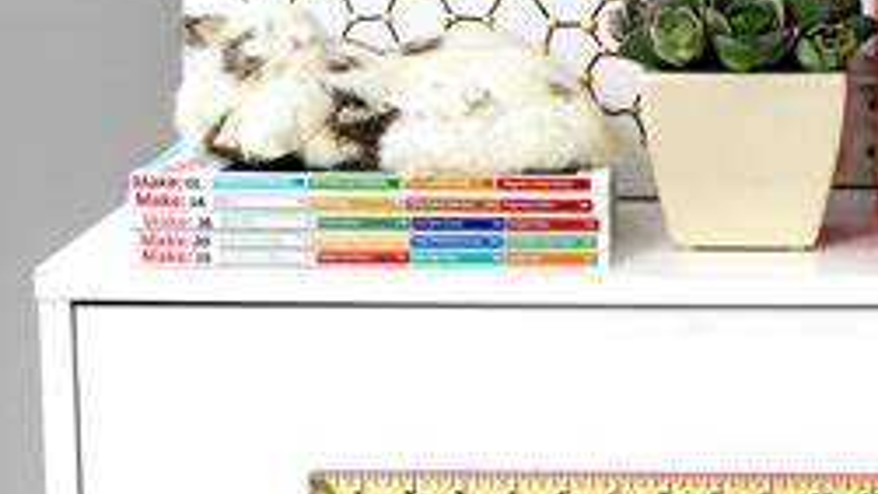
Input: How much jaw opening does the white ceramic planter require in meters? Tell me briefly.
Output: The white ceramic planter: about 0.09 meters.
Input: What would the white fluffy animal figurine measure tip to tip in meters? Tell me briefly.
Output: Maybe 0.22 meters.
Input: How long is the colorful book located at [365, 215] physically in meters? Tell me briefly.
Output: Best guess, 0.24 meters.
Input: How far away does the white fluffy animal figurine sit from the point where this was shot in meters? Tell me briefly.
Output: Somewhere near 1.63 meters.
